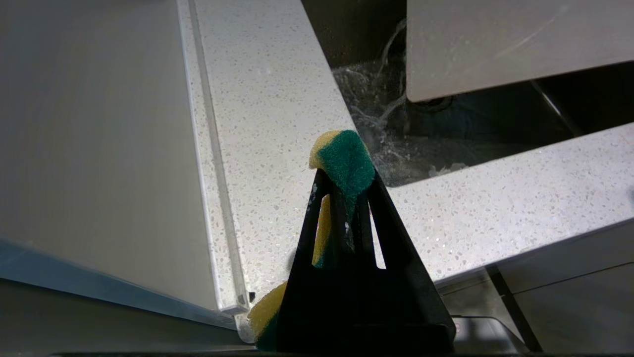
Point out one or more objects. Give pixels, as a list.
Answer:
- tabletop (277, 99)
- board (496, 45)

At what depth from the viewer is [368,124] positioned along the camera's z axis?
654 mm

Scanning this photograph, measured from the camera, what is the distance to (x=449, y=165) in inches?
24.02

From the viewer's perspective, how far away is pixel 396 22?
2.163ft

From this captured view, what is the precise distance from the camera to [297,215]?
32.5 cm
